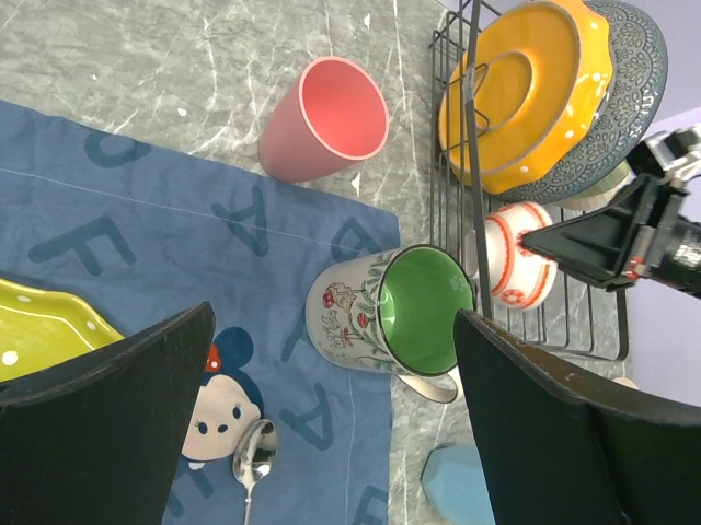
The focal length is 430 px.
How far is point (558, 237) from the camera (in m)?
0.385
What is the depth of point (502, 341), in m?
0.108
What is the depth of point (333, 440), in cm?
38.3
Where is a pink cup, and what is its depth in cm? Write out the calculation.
Position in the image: (326, 126)
Edge pixels: (287, 181), (368, 75)
Span in pixels = √((368 - 287)² + (181 - 75)²) = 133 px
Real span ≈ 11.1 cm
Distance = focal length · real span / span in pixels = 430 · 11.1 / 133 = 35.9 cm
